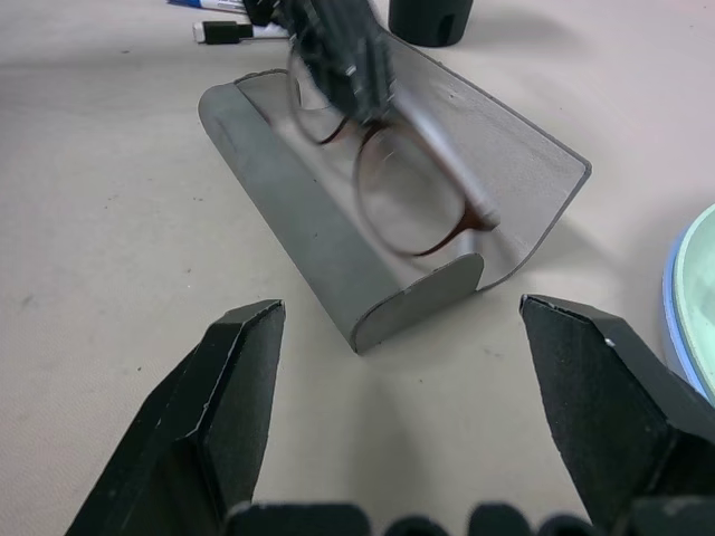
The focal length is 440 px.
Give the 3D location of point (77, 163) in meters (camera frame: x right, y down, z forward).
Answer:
(-0.126, -0.049, 0.200)

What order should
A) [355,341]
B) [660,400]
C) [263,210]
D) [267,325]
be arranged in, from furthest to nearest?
[263,210] → [355,341] → [267,325] → [660,400]

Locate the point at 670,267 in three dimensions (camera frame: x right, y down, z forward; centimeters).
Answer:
(10.5, 0.0, 14.3)

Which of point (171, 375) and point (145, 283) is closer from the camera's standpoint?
point (171, 375)

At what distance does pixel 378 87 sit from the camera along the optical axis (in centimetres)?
16.3

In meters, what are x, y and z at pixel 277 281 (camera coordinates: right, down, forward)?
(-0.027, 0.005, 0.164)

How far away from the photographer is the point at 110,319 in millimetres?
148

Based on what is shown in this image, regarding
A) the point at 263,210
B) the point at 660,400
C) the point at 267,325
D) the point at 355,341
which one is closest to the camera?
the point at 660,400

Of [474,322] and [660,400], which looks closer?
[660,400]

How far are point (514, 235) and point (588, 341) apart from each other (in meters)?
0.097

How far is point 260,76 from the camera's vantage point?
205 mm

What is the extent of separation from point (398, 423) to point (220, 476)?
3.01 inches

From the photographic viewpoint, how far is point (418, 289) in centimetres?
13.4

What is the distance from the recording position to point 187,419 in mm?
62

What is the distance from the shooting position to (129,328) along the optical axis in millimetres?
147

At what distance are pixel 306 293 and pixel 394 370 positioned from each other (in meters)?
0.043

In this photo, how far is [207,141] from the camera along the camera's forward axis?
0.218 meters

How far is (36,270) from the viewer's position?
6.25 inches

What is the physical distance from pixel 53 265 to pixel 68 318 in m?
0.027

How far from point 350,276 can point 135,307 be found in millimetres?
77

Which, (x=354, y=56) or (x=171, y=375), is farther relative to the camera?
(x=354, y=56)

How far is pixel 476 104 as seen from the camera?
17.6 cm
